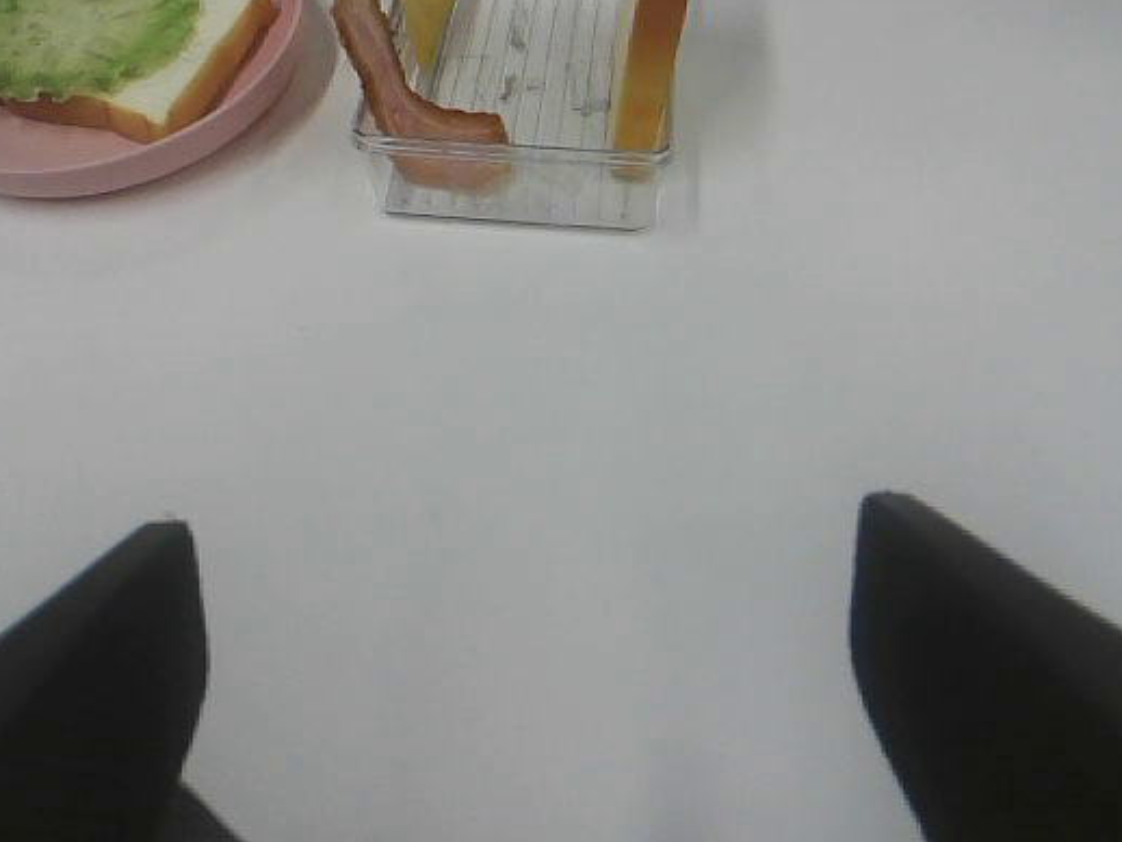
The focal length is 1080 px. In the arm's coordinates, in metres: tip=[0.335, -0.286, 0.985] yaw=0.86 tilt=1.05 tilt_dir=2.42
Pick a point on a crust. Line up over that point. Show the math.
Crust: pixel (85, 111)
Going straight down, the gripper lands: below the image
Error right in the image ≈ -0.182 m
Error up in the image ≈ 0.336 m
Image right, in the arm's axes = (cos(yaw), sin(yaw)) = (cos(0.86), sin(0.86)) = (0.652, 0.758)
Image up, in the arm's axes = (-sin(yaw), cos(yaw)) = (-0.758, 0.652)
Move = error right · image right + error up · image up = -0.182 · (0.652, 0.758) + 0.336 · (-0.758, 0.652) = (-0.373, 0.081) m
Target = tip + move = (0.335, -0.286) + (-0.373, 0.081) = (-0.038, -0.205) m
Length of the move = √((-0.373)² + 0.081²) = 0.382 m
Lined up before the move (within 0.02 m)? 0.382 ≥ 0.02, so no
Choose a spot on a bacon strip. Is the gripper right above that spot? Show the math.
Bacon strip: pixel (403, 111)
Going straight down, the gripper lands: below the image
Error right in the image ≈ -0.034 m
Error up in the image ≈ 0.303 m
Image right, in the arm's axes = (cos(yaw), sin(yaw)) = (cos(0.86), sin(0.86)) = (0.652, 0.758)
Image up, in the arm's axes = (-sin(yaw), cos(yaw)) = (-0.758, 0.652)
Move = error right · image right + error up · image up = -0.034 · (0.652, 0.758) + 0.303 · (-0.758, 0.652) = (-0.252, 0.172) m
Target = tip + move = (0.335, -0.286) + (-0.252, 0.172) = (0.083, -0.114) m
Length of the move = √((-0.252)² + 0.172²) = 0.305 m
Lined up (within 0.02 m)? 0.305 ≥ 0.02, so no
